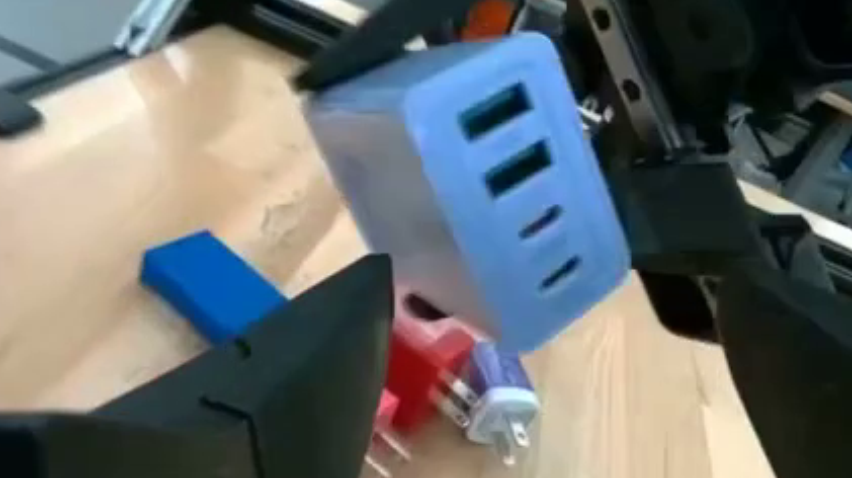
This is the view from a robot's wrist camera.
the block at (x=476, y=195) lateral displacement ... Left 1.2cm
